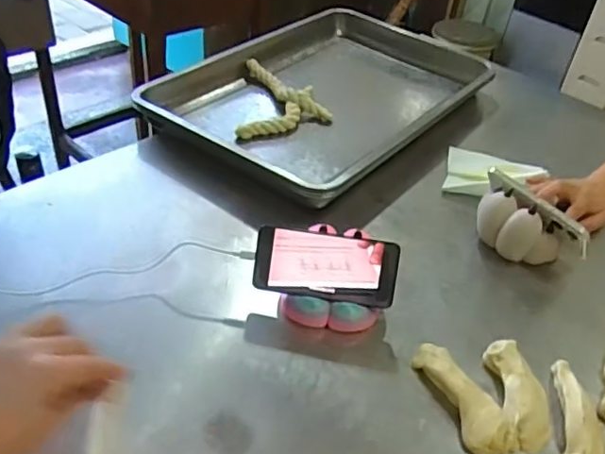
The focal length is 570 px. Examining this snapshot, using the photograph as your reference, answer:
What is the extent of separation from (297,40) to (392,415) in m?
0.926

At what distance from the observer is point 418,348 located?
24.88 inches

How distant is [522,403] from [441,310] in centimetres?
14.4

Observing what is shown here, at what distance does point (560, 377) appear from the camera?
622 millimetres

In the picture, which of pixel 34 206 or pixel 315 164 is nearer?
pixel 34 206

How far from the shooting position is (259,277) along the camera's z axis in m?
0.663

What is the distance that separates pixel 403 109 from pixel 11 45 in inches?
45.12

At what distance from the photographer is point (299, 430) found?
1.803 ft

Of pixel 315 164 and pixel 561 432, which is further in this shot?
pixel 315 164

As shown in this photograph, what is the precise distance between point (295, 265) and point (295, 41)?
76.0cm

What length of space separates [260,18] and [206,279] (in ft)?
3.156

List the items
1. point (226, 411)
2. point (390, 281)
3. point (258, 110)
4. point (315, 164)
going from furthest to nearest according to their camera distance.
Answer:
1. point (258, 110)
2. point (315, 164)
3. point (390, 281)
4. point (226, 411)

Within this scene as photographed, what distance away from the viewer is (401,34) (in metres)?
1.282

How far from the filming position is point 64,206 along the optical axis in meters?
0.795

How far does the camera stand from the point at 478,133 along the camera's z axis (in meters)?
1.212

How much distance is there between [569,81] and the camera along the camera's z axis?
7.377 ft

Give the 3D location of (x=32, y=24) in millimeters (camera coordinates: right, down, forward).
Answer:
(-753, -566, 1625)

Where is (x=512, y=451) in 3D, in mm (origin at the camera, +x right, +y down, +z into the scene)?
(208, 223, 561)

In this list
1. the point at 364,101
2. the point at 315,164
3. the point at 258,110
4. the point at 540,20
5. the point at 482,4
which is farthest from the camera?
the point at 482,4

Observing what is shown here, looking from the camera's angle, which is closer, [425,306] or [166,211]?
[425,306]

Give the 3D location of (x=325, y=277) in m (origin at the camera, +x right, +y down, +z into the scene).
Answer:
(0.026, 0.059, 0.660)

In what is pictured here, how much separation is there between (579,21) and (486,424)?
210.3cm

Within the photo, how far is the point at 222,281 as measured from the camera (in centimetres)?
69.7
